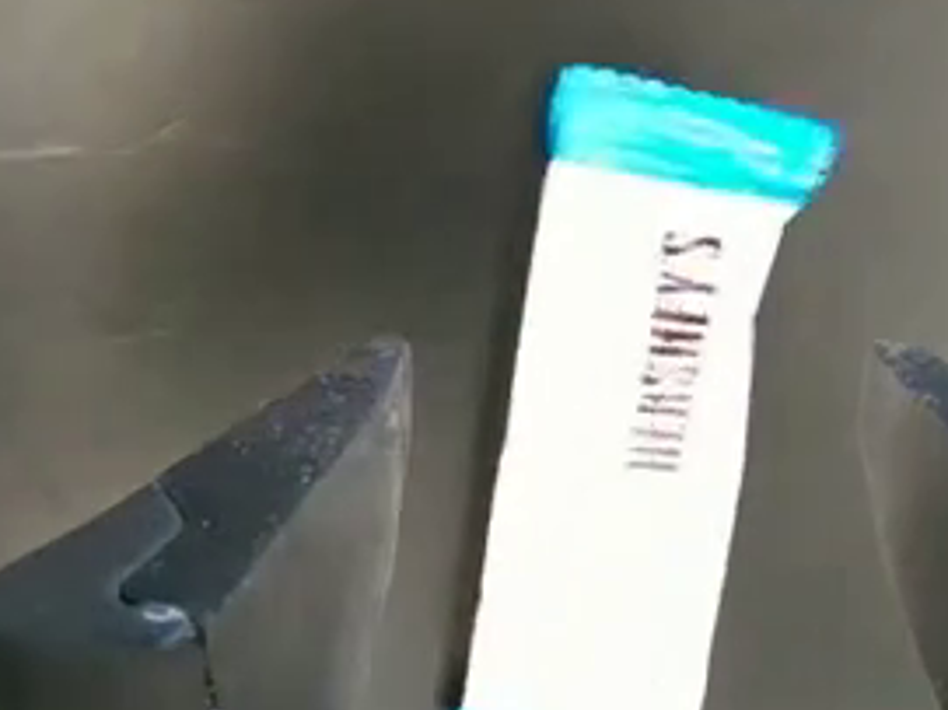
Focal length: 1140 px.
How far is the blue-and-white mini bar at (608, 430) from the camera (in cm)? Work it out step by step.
Physical size ≈ 3.3 cm
Edge pixels: (501, 405), (743, 462)
Size in pixels = √((743 − 501)² + (462 − 405)²) = 249 px
Distance from the camera = focal length × physical size ÷ size in pixels = 1140 × 3.3 ÷ 249 = 15.1 cm
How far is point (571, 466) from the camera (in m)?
0.145
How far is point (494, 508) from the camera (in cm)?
14.5
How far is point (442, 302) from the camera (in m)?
0.147
